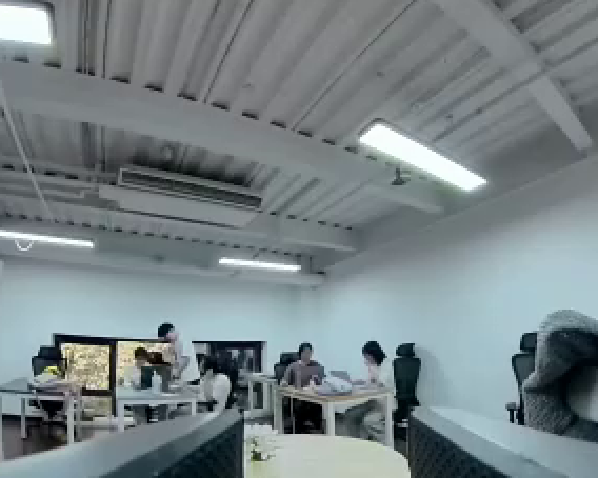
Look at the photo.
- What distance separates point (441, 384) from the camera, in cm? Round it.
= 332
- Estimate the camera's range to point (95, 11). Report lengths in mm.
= 1555
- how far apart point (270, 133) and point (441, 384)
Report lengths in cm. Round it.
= 332
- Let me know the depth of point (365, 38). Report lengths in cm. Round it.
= 183
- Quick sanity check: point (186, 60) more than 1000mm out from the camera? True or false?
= True.
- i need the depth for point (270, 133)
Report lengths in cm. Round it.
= 261
